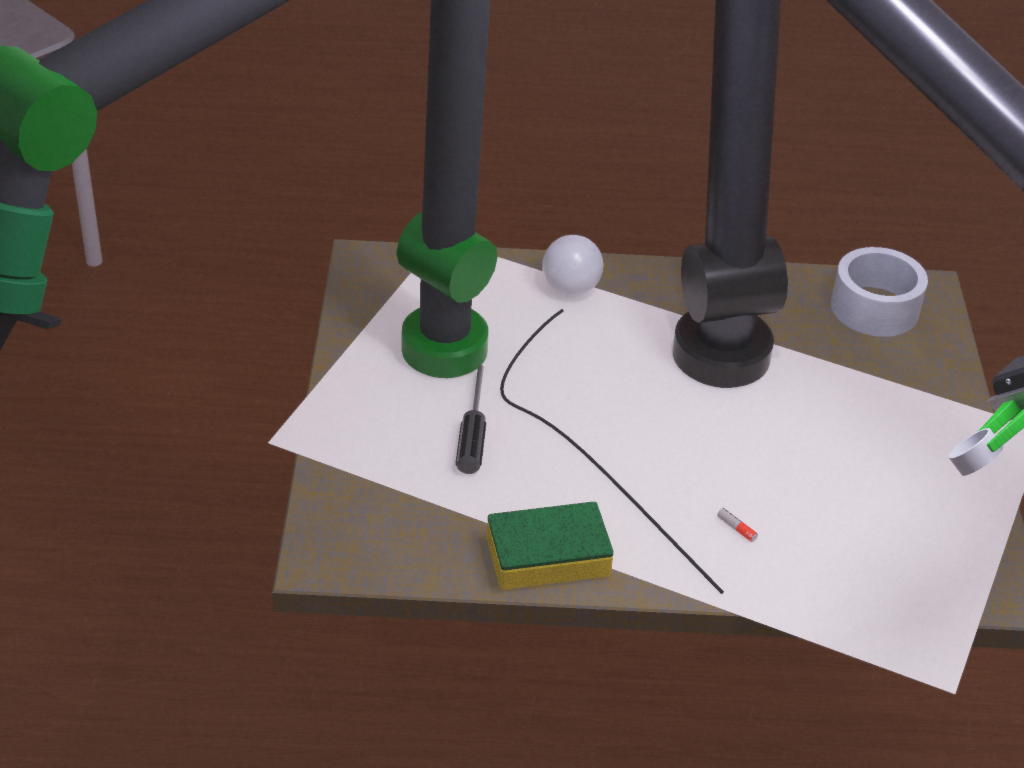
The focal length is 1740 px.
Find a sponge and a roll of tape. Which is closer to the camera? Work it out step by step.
Sponge: pixel (549, 545), depth ≈ 158.9 cm
Roll of tape: pixel (876, 307), depth ≈ 186.3 cm
Compare the depths: 158.9 < 186.3
Closer to the camera: sponge
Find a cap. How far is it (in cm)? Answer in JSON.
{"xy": [973, 452], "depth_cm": 129.9}
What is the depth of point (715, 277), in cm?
173.3
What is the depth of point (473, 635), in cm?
251.6
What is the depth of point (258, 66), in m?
3.644
